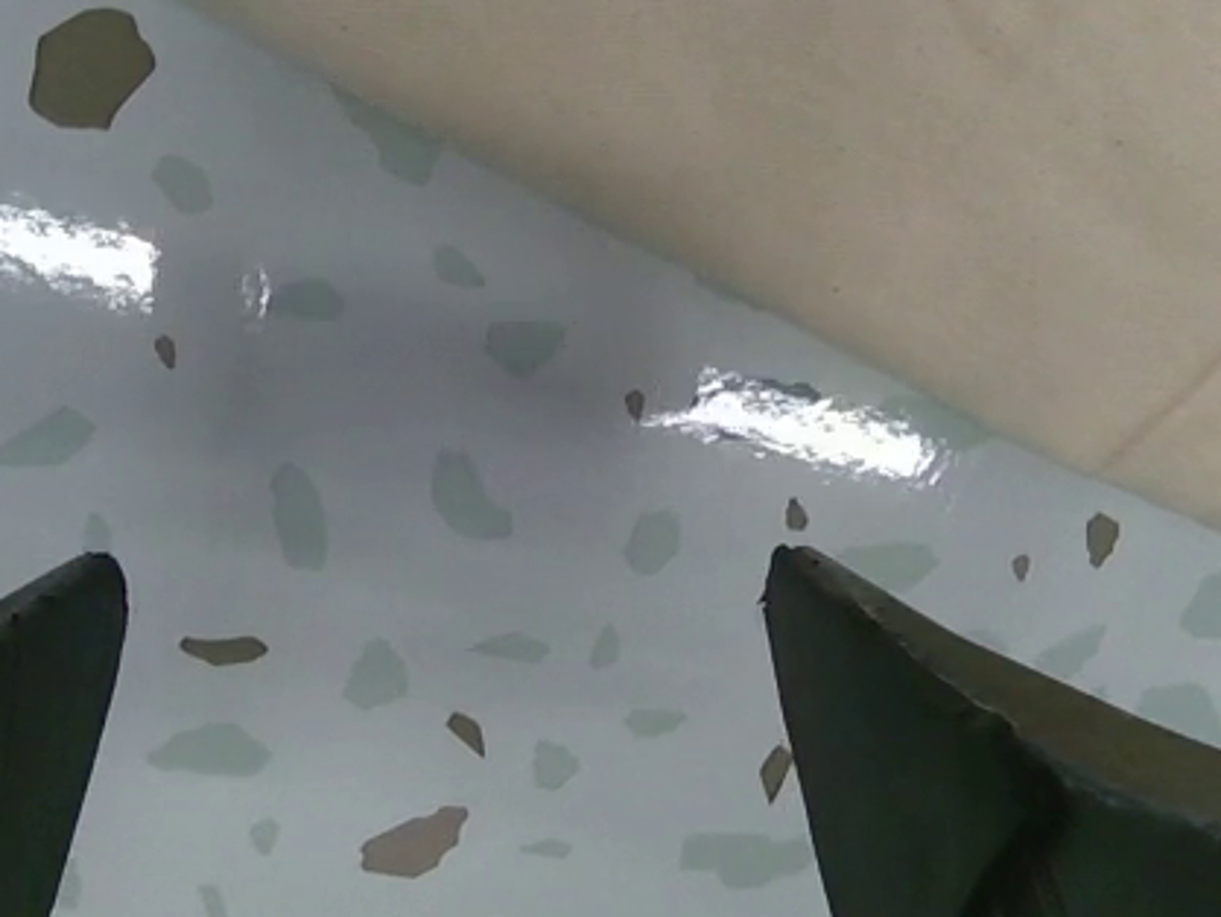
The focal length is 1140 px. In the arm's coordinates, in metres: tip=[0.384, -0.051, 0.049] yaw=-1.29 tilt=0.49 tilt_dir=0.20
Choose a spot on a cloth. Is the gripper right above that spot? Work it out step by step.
Cloth: at (968, 10)
Going straight down, the gripper lands at: (445, 455)
Gap right in the image ≈ 0.075 m
Gap up in the image ≈ 0.068 m
Image right, in the arm's axes = (cos(yaw), sin(yaw)) = (cos(-1.29), sin(-1.29)) = (0.277, -0.961)
Image up, in the arm's axes = (-sin(yaw), cos(yaw)) = (0.961, 0.277)
Move = gap right × image right + gap up × image up = 0.075 × (0.277, -0.961) + 0.068 × (0.961, 0.277) = (0.086, -0.053) m
Goal = tip + move = (0.384, -0.051) + (0.086, -0.053) = (0.470, -0.104) m
Length of the move = √(0.086² + (-0.053)²) = 0.101 m
Lined up (within 0.02 m)? 0.101 ≥ 0.02, so no
